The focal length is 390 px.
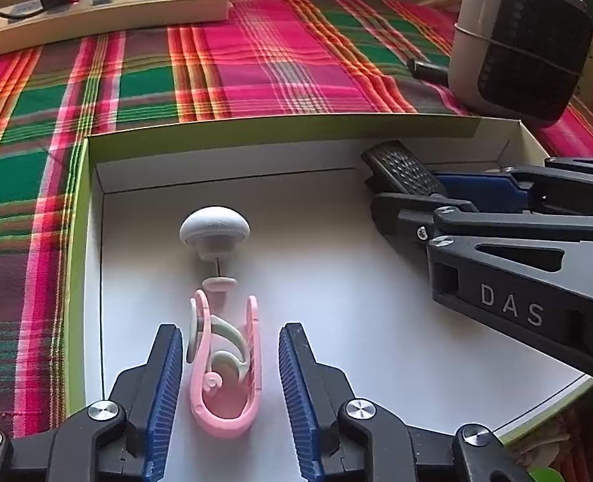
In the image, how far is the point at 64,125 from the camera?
7.54 inches

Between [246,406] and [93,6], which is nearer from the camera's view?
[246,406]

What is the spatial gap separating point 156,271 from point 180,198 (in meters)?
0.04

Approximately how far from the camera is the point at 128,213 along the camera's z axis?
0.521ft

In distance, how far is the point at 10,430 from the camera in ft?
0.32

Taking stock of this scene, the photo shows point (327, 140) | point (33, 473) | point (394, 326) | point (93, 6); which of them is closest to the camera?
point (33, 473)

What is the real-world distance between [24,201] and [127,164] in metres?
0.06

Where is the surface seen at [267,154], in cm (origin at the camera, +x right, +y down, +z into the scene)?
(-1.3, -3.9, 17.5)

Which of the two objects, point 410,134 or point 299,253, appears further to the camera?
point 410,134

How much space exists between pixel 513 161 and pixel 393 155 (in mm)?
101

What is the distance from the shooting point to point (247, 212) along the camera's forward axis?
0.17 metres

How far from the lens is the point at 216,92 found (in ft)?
0.74

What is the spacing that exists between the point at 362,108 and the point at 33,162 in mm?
201

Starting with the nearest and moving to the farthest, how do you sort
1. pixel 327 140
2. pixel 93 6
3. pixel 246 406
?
pixel 246 406 < pixel 327 140 < pixel 93 6

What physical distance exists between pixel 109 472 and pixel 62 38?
13.31 inches

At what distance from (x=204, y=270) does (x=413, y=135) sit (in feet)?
0.41

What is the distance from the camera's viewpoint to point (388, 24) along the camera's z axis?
0.37 meters

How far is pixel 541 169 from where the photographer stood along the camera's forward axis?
15.0 cm

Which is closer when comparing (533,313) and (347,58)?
(533,313)

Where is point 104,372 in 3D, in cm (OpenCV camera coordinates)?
(-6.4, 4.6, 11.6)

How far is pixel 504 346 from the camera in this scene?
153 mm

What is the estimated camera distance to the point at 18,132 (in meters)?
0.18

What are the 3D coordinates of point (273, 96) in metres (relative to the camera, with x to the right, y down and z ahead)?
(-0.012, -0.091, 0.233)
